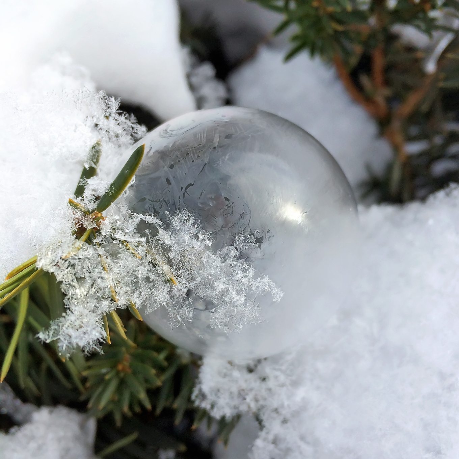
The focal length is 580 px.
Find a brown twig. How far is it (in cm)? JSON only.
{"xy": [354, 88], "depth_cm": 21.6}
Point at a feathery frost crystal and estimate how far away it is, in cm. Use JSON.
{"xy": [147, 275], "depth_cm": 13.2}
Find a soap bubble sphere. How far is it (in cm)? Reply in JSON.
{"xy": [258, 205], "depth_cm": 13.1}
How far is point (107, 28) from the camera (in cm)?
17.4
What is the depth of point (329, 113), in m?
0.227
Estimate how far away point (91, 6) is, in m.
0.173
